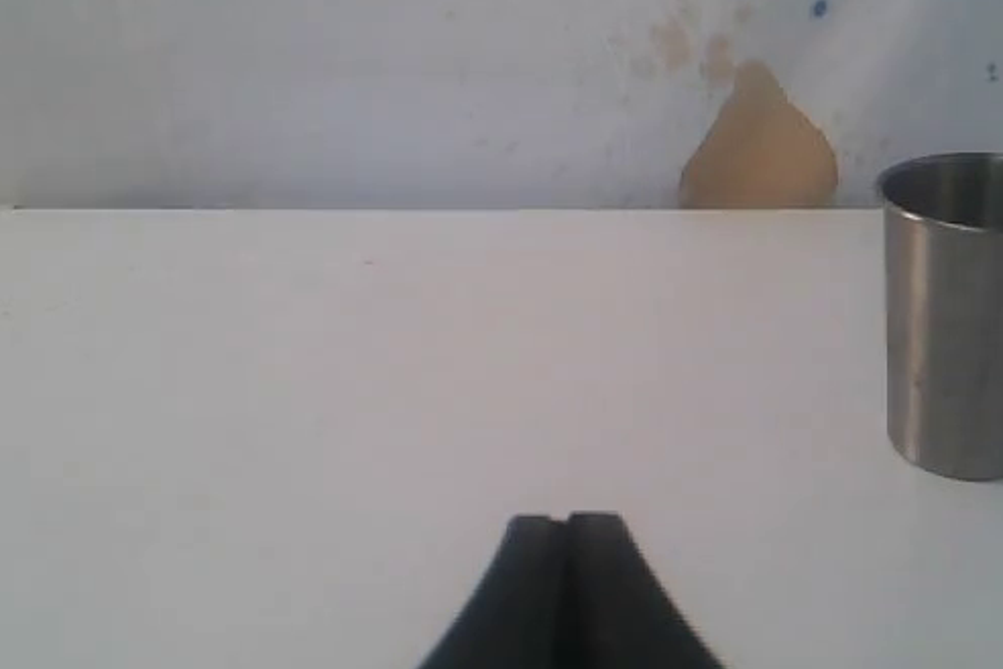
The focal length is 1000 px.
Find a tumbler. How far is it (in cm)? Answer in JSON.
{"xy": [985, 310], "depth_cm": 39.1}
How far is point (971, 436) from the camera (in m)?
0.425
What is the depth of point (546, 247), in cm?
68.4
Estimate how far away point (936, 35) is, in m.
0.655
